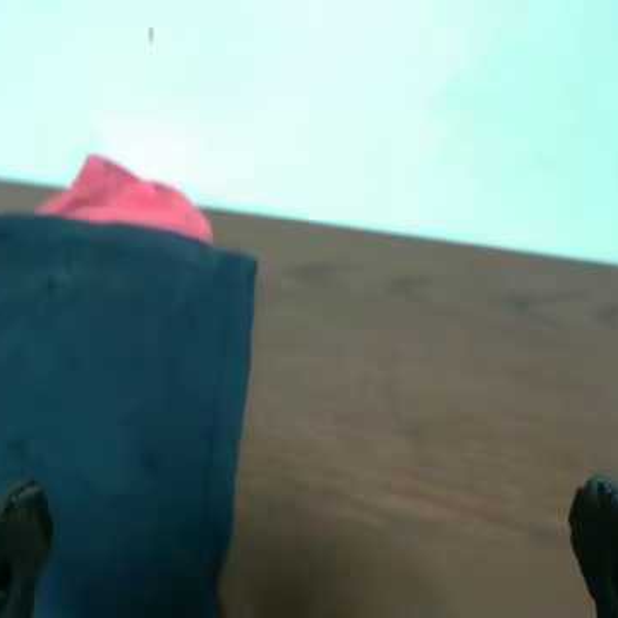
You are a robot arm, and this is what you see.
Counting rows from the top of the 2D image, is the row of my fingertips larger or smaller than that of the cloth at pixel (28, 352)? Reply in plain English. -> The row number is larger for the fingertips.
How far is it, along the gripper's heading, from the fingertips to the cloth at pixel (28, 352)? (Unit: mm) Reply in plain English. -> That'd be 198 mm.
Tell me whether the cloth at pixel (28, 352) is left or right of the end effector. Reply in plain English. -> left
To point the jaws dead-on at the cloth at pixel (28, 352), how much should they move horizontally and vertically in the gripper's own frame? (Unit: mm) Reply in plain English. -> It's 161 mm to the left and 87 mm down.
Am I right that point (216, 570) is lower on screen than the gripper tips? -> Yes.
